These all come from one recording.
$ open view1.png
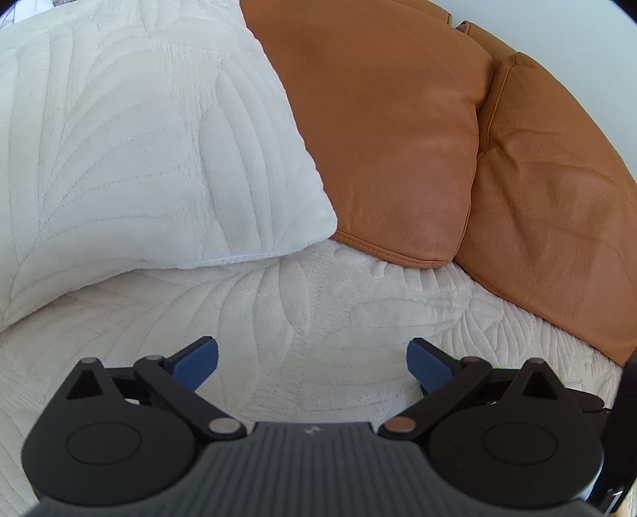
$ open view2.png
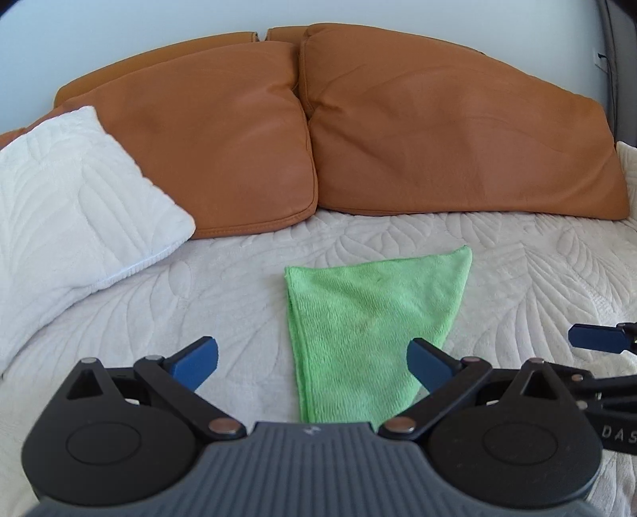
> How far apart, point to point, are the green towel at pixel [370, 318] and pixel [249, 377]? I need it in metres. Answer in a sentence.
Measured in 3D, the distance from the green towel at pixel [370, 318] to pixel [249, 377] is 0.114 metres.
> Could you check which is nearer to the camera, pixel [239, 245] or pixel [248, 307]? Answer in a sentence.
Between pixel [239, 245] and pixel [248, 307], the one more in the foreground is pixel [248, 307].
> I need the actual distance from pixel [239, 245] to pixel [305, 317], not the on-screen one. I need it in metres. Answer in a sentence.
Between pixel [239, 245] and pixel [305, 317], the distance is 0.172 metres.
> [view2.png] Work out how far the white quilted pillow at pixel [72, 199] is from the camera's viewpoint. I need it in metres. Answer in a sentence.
The range from the camera to the white quilted pillow at pixel [72, 199] is 0.249 metres.
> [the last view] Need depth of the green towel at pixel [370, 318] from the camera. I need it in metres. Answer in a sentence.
The camera is separated from the green towel at pixel [370, 318] by 0.254 metres.
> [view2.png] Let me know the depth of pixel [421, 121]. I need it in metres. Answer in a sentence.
Pixel [421, 121] is at a depth of 0.445 metres.
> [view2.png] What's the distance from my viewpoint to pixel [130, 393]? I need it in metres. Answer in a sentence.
Along the camera's viewing axis, pixel [130, 393] is 0.081 metres out.
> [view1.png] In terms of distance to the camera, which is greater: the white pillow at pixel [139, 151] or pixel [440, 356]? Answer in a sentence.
Of the white pillow at pixel [139, 151] and pixel [440, 356], the one with the larger depth is the white pillow at pixel [139, 151].
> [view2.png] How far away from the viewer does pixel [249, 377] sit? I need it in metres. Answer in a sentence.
From the lens, pixel [249, 377] is about 0.210 metres away.
